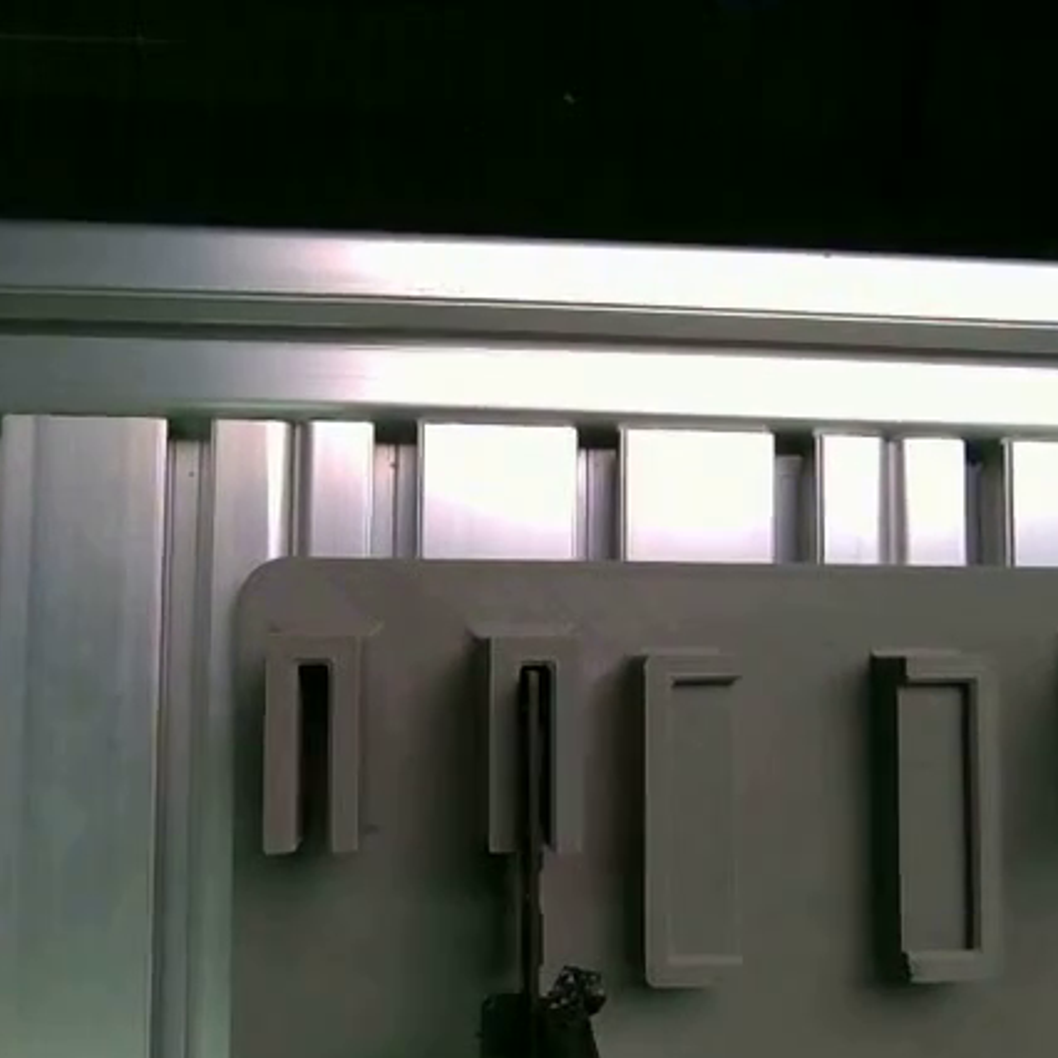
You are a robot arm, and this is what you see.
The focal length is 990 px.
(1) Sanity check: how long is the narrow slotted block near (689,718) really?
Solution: I'd put the narrow slotted block near (689,718) at 5.8 centimetres.
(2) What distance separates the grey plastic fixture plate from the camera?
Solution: That's 17.7 centimetres.
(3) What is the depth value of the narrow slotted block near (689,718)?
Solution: The narrow slotted block near (689,718) sits about 17.6 centimetres away.
